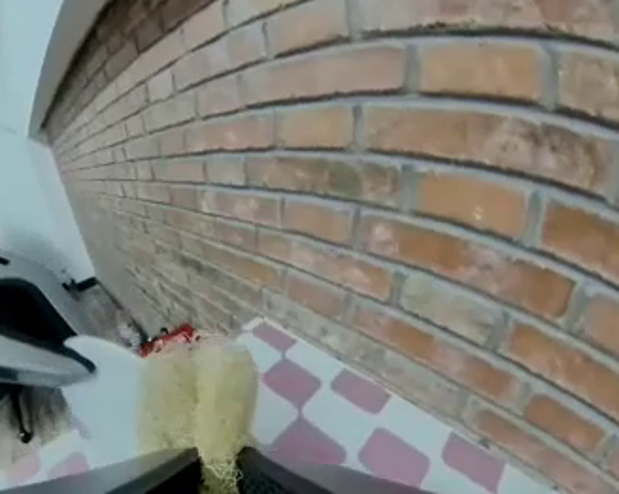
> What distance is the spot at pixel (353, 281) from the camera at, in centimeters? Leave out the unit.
39.4
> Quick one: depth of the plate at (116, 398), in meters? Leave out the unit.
0.129
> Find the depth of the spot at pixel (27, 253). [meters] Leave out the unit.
1.652
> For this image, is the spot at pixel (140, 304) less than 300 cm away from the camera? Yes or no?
yes
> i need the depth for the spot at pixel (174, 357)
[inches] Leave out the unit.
4.0
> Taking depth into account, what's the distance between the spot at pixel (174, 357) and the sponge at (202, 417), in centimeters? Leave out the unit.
2.9
